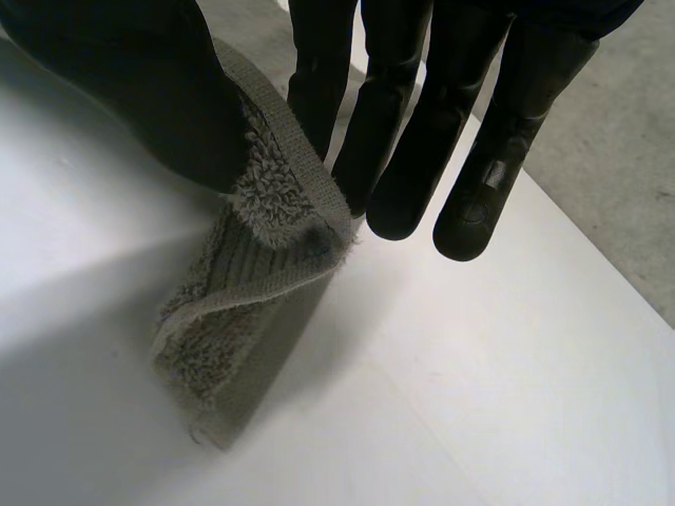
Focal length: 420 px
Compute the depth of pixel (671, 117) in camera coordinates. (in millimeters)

Approximately 533 mm.

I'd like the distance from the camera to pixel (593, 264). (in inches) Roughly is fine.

I'd estimate 23 in.

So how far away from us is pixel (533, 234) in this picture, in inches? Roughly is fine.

Approximately 22 in.

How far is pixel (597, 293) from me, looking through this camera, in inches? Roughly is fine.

The camera is 22 in from pixel (597, 293).

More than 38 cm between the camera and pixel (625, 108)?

yes

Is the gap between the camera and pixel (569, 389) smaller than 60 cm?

yes

